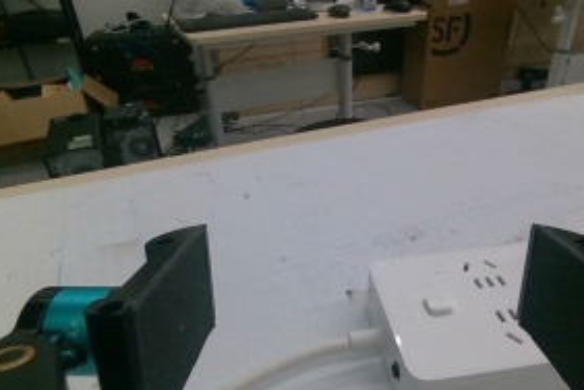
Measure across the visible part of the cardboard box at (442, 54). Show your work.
Real span ≈ 59.9 cm
Endpoints: (404, 54), (506, 54)
Span in the image = 506 − 404 = 102 px
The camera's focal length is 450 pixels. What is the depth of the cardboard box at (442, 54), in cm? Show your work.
Depth = focal length × real span ÷ span in the image = 450 × 59.9 ÷ 102 = 264.3 cm
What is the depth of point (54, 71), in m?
2.647
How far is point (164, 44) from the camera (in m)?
2.463
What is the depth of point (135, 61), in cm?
247.3
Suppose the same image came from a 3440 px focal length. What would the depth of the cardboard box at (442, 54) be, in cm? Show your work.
Depth = focal length × real span ÷ span in the image = 3440 × 59.9 ÷ 102 = 2020.2 cm
